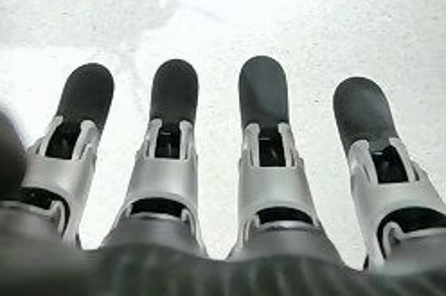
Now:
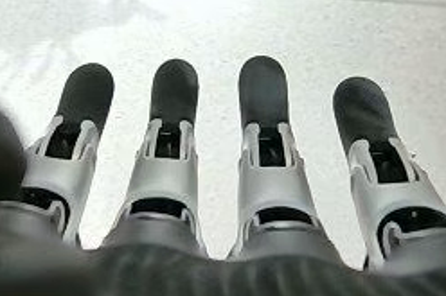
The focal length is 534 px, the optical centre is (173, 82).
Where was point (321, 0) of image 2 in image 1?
out of view
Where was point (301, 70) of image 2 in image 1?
[397, 48]
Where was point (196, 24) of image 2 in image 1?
[285, 6]
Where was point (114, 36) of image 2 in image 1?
[203, 25]
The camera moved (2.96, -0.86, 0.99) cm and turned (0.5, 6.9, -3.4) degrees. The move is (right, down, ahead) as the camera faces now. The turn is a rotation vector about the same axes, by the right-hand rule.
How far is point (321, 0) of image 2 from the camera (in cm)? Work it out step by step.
In image 1: out of view, so can't triangulate
Estimated depth ≈ 54.3 cm
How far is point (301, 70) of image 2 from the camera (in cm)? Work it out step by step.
In image 1: (397, 48)
Lens distortion: small
With the camera's turn undone = (397, 48) rotated by (-0.5, -6.9, 3.4) degrees = (326, 65)
Disparity in x = 326 - 301 = 25 px
Pixels from centre = 326 - 173 = 153 px
Depth = (focal length · move right - pixels from centre · move ahead) / disparity = (534 · 2.96 - 153 · 0.99) / 25 = (1580.64 - 151.47) / 25 = 1429.17 / 25 = 57.2 cm
